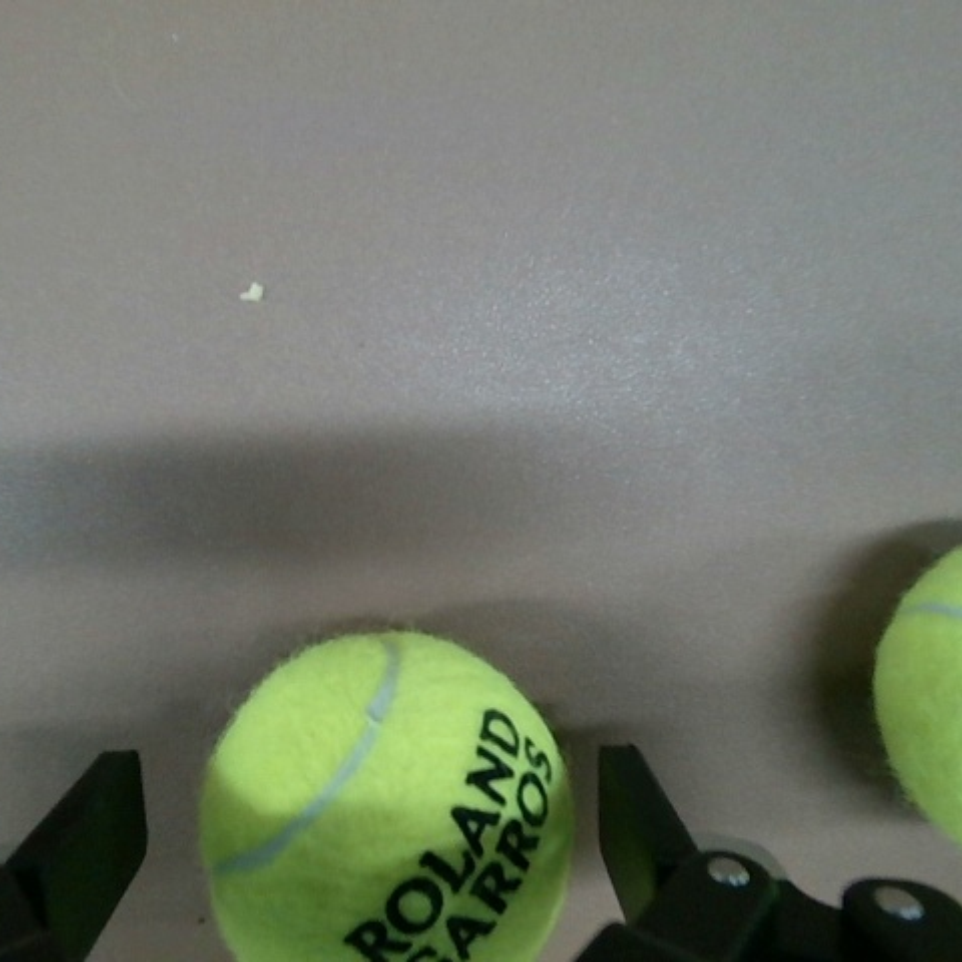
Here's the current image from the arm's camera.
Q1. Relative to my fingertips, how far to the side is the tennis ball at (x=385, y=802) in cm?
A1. right by 0.5 cm

